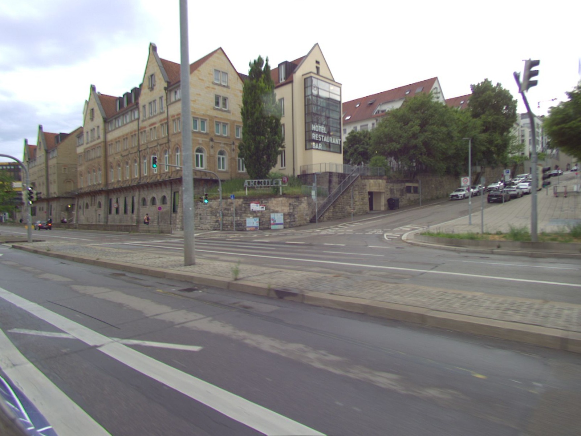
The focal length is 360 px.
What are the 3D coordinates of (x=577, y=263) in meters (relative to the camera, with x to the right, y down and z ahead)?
(9.29, 1.43, 11.43)

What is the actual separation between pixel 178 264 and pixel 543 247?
44.3ft

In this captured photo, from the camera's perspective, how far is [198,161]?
152 feet

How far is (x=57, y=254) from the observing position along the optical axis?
14815mm

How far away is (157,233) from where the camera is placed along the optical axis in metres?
34.7

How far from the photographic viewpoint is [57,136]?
80.9 meters

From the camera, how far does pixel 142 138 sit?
155 ft

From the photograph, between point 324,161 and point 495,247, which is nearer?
point 495,247

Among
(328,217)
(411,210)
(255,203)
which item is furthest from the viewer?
(411,210)

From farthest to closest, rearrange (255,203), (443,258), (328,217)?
(328,217), (255,203), (443,258)

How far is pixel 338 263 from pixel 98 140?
56703 millimetres

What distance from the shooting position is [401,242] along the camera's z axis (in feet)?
64.8

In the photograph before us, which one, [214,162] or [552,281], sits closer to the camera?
[552,281]

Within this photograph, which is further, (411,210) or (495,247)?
(411,210)

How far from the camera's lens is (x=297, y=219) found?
33161 mm

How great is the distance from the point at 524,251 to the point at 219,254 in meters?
12.2

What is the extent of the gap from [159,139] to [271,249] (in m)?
31.2

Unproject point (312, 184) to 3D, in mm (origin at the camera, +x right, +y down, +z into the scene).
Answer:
(2460, -3536, 39486)

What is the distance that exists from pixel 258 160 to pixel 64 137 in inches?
2479

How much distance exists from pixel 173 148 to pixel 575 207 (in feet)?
134

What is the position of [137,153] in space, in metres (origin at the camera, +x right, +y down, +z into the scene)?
(-19.77, -8.15, 47.72)

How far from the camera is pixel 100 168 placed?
56.2 meters

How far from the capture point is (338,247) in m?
17.9
